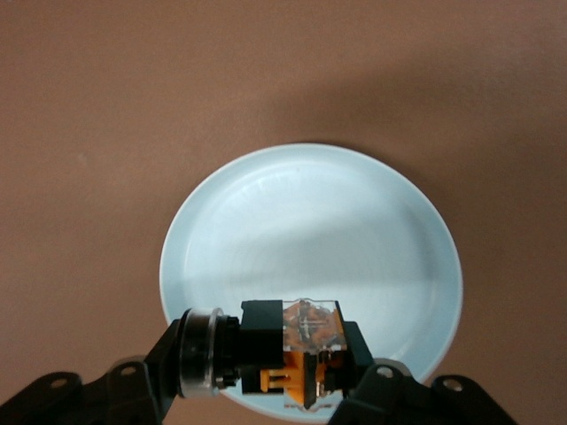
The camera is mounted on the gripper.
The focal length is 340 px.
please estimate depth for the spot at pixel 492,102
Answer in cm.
About 18.9 centimetres from the camera.
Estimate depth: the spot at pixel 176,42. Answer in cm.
20.1 centimetres from the camera.
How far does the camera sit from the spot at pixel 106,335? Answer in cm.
About 26.0 centimetres.
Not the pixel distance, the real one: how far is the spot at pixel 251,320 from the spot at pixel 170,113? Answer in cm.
My estimate is 14.2 centimetres.
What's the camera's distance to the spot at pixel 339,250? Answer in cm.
The depth is 21.5 centimetres.
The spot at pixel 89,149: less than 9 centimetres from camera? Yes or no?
No
